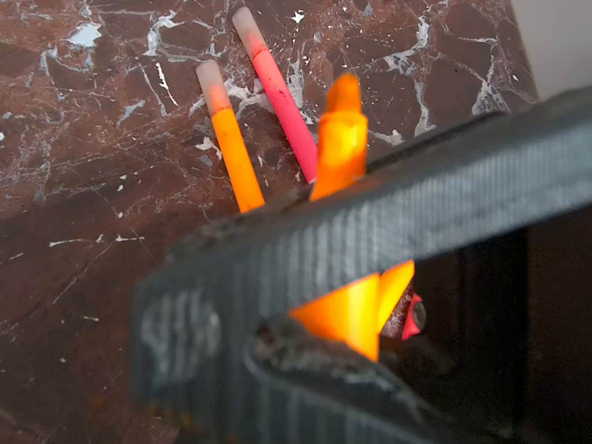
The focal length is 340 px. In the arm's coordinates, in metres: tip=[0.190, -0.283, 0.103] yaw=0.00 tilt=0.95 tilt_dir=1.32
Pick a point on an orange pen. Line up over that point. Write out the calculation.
Orange pen: pixel (247, 189)
Where the gripper would land: (226, 360)
Offset right in the image ≈ 0.004 m
Offset up in the image ≈ 0.084 m
Image right, in the arm's axes = (cos(yaw), sin(yaw)) = (cos(0.00), sin(0.00)) = (1.000, 0.000)
Image up, in the arm's axes = (-sin(yaw), cos(yaw)) = (0.000, 1.000)
Move = offset right × image right + offset up × image up = 0.004 × (1.000, 0.000) + 0.084 × (0.000, 1.000) = (0.004, 0.084) m
New position = tip + move = (0.190, -0.283) + (0.004, 0.084) = (0.194, -0.199) m
Distance to move = √(0.004² + 0.084²) = 0.084 m
Lined up already (within 0.02 m)? 0.084 ≥ 0.02, so no
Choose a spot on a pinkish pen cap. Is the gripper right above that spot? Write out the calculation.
Pinkish pen cap: pixel (243, 21)
Where the gripper would land: (226, 360)
Offset right in the image ≈ -0.005 m, ignoring height (the point only appears right of the landing spot because of the viewpoint)
Offset up in the image ≈ 0.207 m
Image right, in the arm's axes = (cos(yaw), sin(yaw)) = (cos(0.00), sin(0.00)) = (1.000, 0.000)
Image up, in the arm's axes = (-sin(yaw), cos(yaw)) = (0.000, 1.000)
Move = offset right × image right + offset up × image up = -0.005 × (1.000, 0.000) + 0.207 × (0.000, 1.000) = (-0.005, 0.207) m
New position = tip + move = (0.190, -0.283) + (-0.005, 0.207) = (0.185, -0.076) m
Distance to move = √((-0.005)² + 0.207²) = 0.207 m
Lined up (within 0.02 m)? 0.207 ≥ 0.02, so no
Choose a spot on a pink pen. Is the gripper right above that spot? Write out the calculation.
Pink pen: pixel (273, 82)
Where the gripper would land: (226, 360)
Offset right in the image ≈ 0.019 m
Offset up in the image ≈ 0.161 m
Image right, in the arm's axes = (cos(yaw), sin(yaw)) = (cos(0.00), sin(0.00)) = (1.000, 0.000)
Image up, in the arm's axes = (-sin(yaw), cos(yaw)) = (0.000, 1.000)
Move = offset right × image right + offset up × image up = 0.019 × (1.000, 0.000) + 0.161 × (0.000, 1.000) = (0.019, 0.161) m
New position = tip + move = (0.190, -0.283) + (0.019, 0.161) = (0.209, -0.122) m
Distance to move = √(0.019² + 0.161²) = 0.162 m
Lined up (within 0.02 m)? 0.162 ≥ 0.02, so no
